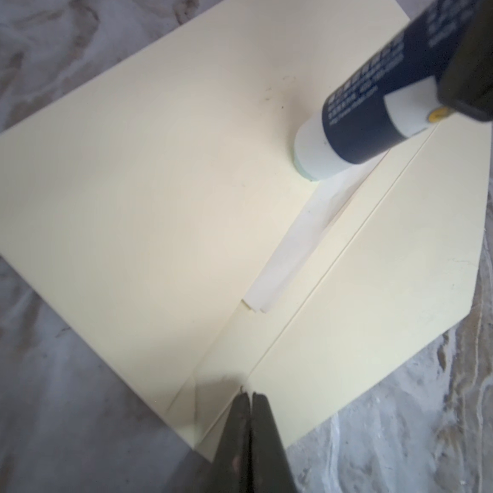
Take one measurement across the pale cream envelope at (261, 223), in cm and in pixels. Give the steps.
Actual span ~ 15.4 cm
Edges: (135, 54), (379, 379)
Span in pixels = sqrt((379 - 135)**2 + (379 - 54)**2) = 406 px
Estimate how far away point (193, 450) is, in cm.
9.2
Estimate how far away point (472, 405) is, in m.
0.130
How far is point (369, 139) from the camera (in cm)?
8.8
